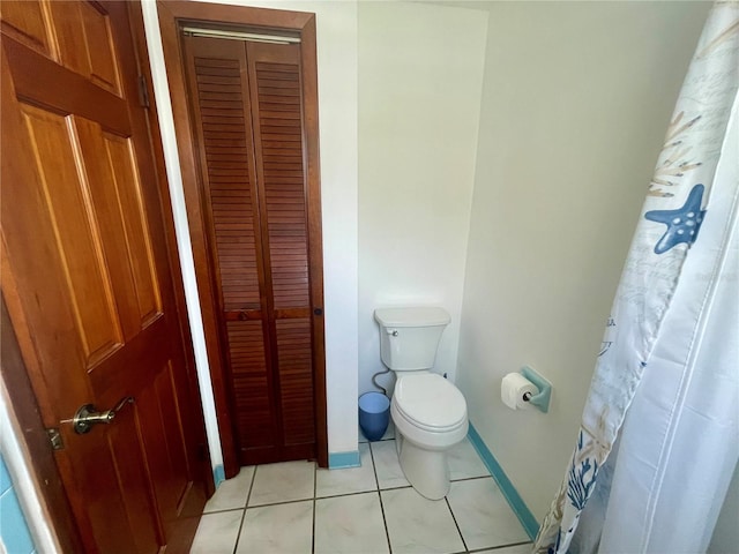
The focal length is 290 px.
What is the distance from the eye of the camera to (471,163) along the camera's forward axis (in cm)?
173

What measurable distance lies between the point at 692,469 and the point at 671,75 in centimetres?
97

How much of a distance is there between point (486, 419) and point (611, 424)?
1.04m

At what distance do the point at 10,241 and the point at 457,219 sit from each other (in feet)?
5.82

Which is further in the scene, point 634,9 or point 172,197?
point 172,197

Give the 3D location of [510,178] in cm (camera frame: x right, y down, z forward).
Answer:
(69, -48, 143)

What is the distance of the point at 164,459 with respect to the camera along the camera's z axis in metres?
1.06

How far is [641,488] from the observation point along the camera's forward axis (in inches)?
28.3

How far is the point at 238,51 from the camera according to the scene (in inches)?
44.6

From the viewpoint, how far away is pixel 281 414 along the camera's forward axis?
1.55 metres

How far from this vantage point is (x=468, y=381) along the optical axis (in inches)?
73.9

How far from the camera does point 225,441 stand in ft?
4.87

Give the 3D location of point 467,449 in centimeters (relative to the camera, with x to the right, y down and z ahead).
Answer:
(59, 104, 176)

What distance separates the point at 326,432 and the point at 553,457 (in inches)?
41.0

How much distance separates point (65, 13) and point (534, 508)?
2.27m

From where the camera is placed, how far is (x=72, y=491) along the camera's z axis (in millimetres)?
648

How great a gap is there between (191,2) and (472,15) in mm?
1341

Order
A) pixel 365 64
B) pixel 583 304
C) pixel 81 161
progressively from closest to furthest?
pixel 81 161 < pixel 583 304 < pixel 365 64

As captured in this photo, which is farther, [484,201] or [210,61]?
[484,201]

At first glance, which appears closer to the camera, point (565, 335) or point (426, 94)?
point (565, 335)

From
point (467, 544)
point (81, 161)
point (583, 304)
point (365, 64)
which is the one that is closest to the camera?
point (81, 161)

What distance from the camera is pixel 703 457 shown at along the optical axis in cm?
64

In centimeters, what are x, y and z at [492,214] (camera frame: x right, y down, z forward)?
(66, -34, 158)
